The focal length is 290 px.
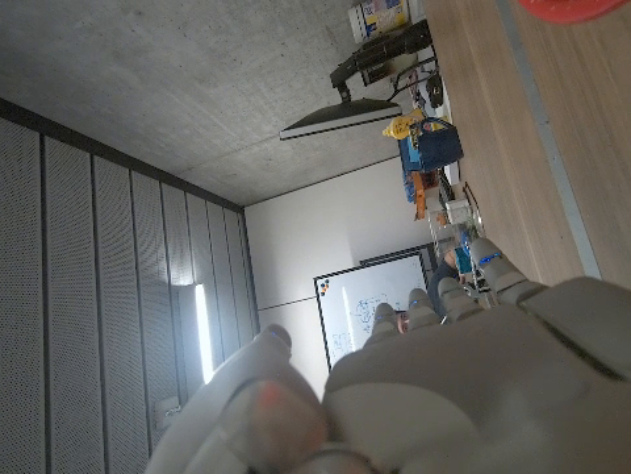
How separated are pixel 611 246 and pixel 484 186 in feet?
0.854

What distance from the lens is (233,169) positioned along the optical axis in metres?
2.109

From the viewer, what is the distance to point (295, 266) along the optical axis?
2.483 m

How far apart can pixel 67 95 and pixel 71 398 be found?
1.142 metres

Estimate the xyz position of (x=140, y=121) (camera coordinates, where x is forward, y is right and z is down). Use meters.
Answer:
(1.555, -0.849, -0.514)

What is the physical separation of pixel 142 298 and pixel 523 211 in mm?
1803

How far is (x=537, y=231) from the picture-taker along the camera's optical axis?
10.30 inches

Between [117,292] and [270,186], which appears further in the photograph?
[270,186]

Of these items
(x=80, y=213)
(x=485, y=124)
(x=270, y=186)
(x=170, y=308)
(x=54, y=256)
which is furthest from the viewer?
(x=270, y=186)

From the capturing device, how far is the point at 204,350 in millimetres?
1787

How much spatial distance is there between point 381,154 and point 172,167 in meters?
1.463

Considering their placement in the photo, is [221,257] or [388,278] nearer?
[388,278]

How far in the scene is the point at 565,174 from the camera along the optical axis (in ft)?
0.648

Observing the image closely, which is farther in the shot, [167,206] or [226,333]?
[226,333]

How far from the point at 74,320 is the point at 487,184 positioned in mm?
1629

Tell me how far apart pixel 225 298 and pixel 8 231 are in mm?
1196

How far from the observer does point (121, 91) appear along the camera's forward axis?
1.372m

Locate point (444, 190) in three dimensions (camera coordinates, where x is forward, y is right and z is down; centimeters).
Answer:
(96.2, 44.5, -14.5)

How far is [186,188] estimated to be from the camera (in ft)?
7.070

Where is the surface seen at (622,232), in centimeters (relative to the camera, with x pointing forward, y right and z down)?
(15.2, 17.8, -0.3)

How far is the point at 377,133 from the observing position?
198.3cm

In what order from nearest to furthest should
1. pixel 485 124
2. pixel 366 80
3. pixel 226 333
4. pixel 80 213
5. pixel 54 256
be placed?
pixel 485 124 < pixel 366 80 < pixel 54 256 < pixel 80 213 < pixel 226 333

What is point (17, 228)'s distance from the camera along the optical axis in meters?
1.262
